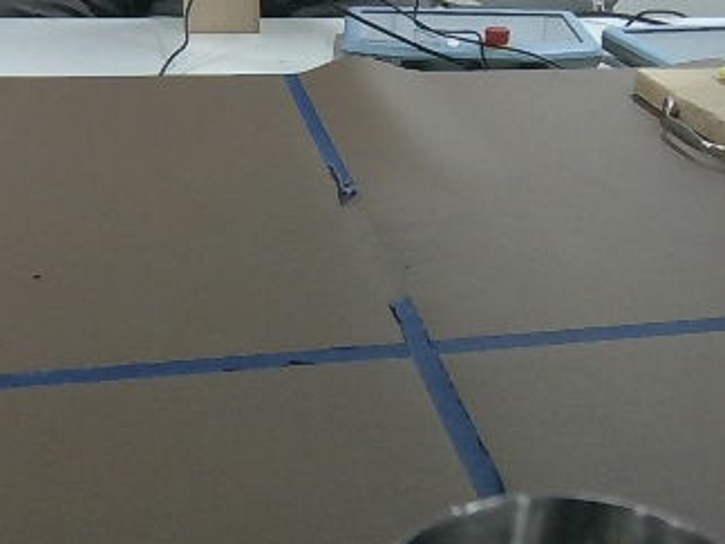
farther from camera (point (135, 209) vs point (699, 151)) ... point (699, 151)
lens-to-point (204, 189) distance (centimeters) ... 53.8
distance from camera to point (126, 186) (centimeters) ... 53.8
deeper of point (3, 204) and point (260, 518) ... point (3, 204)
depth reading for point (151, 272) (centimeters) ... 44.9
